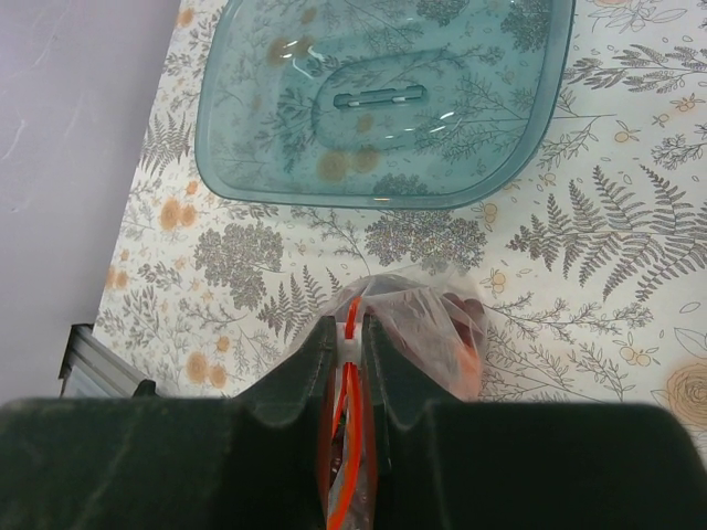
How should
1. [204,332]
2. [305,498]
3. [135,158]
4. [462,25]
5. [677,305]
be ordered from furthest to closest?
[135,158] → [204,332] → [462,25] → [677,305] → [305,498]

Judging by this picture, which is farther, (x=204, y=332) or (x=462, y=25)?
(x=204, y=332)

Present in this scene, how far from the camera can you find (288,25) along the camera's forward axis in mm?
524

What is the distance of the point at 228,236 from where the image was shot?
54.1 cm

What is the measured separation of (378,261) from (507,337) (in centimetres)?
13.9

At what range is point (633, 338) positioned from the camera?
0.306 m

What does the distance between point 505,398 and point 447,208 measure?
16.2 centimetres

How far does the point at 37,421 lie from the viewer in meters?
0.033

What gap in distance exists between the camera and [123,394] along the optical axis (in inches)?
24.70

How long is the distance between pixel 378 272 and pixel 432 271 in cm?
5.6

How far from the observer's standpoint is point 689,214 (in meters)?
0.296

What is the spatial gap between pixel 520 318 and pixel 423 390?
0.291 m

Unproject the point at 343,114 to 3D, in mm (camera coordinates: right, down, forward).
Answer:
(-12, -167, 465)

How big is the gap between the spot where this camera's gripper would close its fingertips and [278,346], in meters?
0.345

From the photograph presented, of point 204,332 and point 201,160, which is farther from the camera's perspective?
point 204,332

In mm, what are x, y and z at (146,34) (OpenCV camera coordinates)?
(-320, -362, 661)

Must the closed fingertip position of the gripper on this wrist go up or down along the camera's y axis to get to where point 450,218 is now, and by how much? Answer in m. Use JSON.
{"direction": "up", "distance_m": 0.065}

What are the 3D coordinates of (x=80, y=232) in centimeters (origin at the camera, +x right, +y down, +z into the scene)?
(-42.7, -5.8, 67.0)

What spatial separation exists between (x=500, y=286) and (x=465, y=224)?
62 millimetres

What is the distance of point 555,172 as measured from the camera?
34.5 cm

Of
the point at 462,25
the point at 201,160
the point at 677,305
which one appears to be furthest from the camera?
the point at 201,160

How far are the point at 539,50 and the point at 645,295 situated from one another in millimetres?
217

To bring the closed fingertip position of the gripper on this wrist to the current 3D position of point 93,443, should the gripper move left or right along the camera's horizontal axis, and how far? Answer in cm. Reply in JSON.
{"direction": "left", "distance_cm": 1.8}

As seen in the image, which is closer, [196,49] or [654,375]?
[654,375]

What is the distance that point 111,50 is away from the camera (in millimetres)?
630

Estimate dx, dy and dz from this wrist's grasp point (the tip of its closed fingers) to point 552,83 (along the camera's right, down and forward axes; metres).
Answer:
(0.129, -0.139, 0.127)

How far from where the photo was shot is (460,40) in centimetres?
40.1
